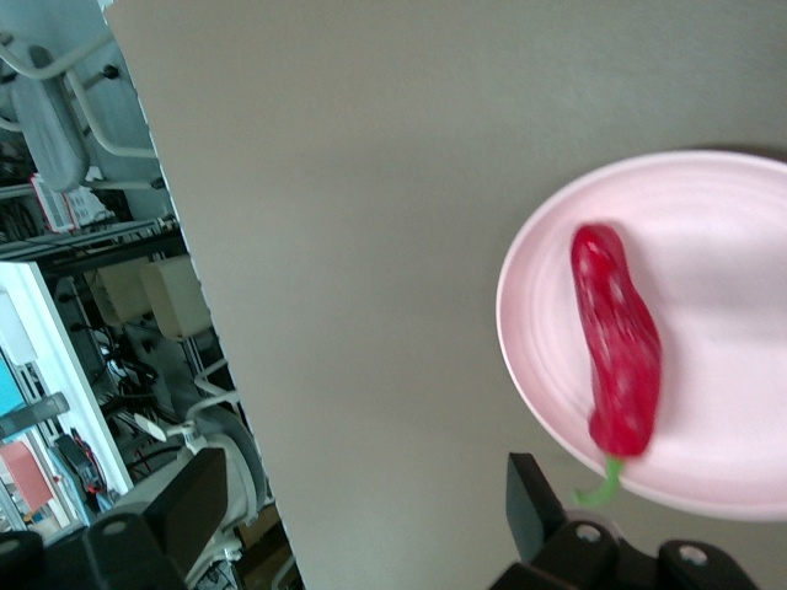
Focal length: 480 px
If someone said the camera shows the thin green stem at x=612, y=467 on the gripper's left, would you agree or disagree?
disagree
Which edge of the image, right or left, is the red chili pepper at x=621, y=334 closer to than the gripper is?
right
Which way should a virtual pan shift the view, right or left, so that the thin green stem at x=612, y=467 drifts toward the centre?
right
Are both of these false from the camera's view: 'the red chili pepper at x=621, y=334 is right of the gripper' and 'the gripper is left of the red chili pepper at x=621, y=334'?
no
